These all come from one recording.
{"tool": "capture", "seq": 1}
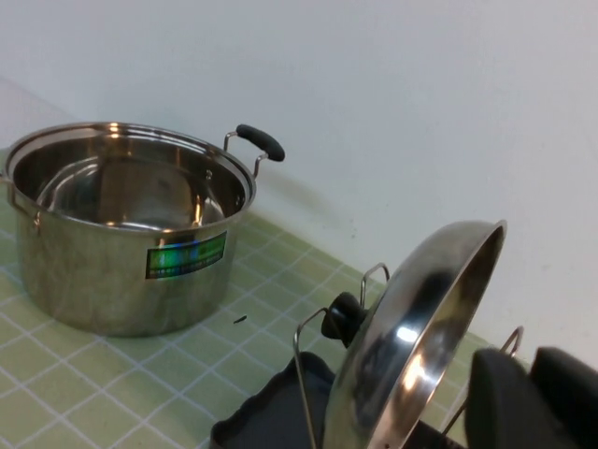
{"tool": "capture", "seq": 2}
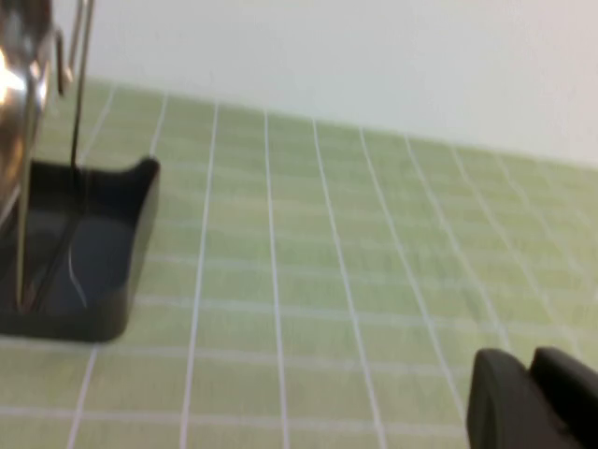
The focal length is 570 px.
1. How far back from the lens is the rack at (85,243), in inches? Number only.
15.1
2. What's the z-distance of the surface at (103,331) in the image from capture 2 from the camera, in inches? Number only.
12.4
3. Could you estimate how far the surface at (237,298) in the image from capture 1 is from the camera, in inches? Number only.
24.3
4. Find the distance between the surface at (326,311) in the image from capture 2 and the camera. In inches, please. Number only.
15.0
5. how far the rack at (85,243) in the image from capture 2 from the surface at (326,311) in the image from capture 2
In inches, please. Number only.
6.6
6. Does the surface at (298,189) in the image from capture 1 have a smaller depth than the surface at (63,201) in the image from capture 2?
no
